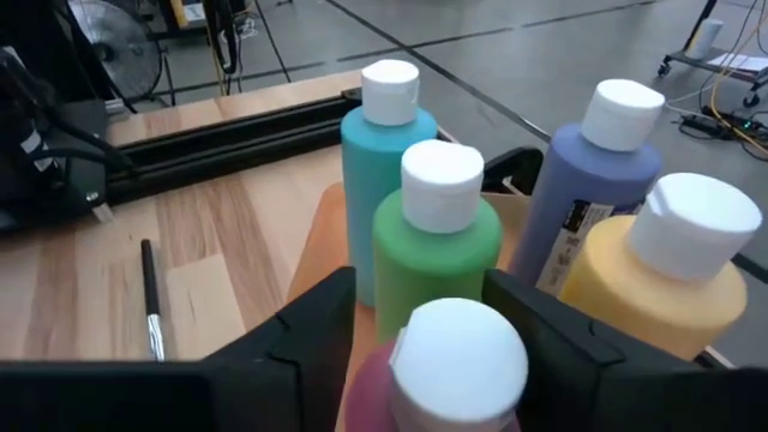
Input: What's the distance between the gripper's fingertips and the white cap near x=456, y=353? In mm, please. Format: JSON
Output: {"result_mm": 32}
